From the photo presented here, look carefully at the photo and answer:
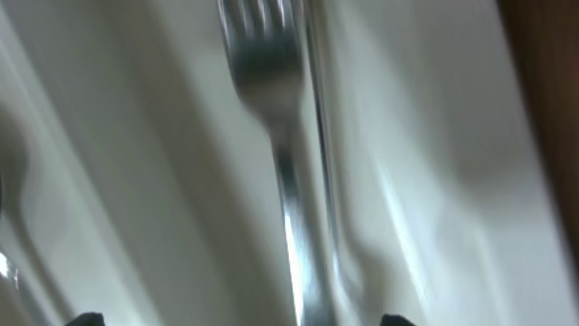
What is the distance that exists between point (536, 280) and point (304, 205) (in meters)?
0.100

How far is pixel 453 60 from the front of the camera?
0.160 m

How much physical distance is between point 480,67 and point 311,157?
6.8 cm

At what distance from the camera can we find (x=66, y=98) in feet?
0.401

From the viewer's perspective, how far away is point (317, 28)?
153 mm

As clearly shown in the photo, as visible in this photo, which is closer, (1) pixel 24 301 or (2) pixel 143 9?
(2) pixel 143 9

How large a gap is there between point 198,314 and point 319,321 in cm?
5.0

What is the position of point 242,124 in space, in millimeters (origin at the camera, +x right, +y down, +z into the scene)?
(-18, -14, 158)

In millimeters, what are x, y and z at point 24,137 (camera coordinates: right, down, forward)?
(-104, -10, 157)

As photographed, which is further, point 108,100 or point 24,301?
point 24,301

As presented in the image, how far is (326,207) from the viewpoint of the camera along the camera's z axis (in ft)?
0.546

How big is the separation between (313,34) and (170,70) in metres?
0.052

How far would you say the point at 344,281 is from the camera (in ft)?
0.569

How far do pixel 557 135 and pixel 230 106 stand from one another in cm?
12.5

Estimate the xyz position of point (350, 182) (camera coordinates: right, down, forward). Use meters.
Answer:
(0.022, 0.008, 0.166)

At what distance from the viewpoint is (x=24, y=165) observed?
0.158 meters

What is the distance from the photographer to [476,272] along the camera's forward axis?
0.177 metres

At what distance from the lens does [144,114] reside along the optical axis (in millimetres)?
153

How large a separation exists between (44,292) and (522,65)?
0.686 ft

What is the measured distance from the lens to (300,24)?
151 mm
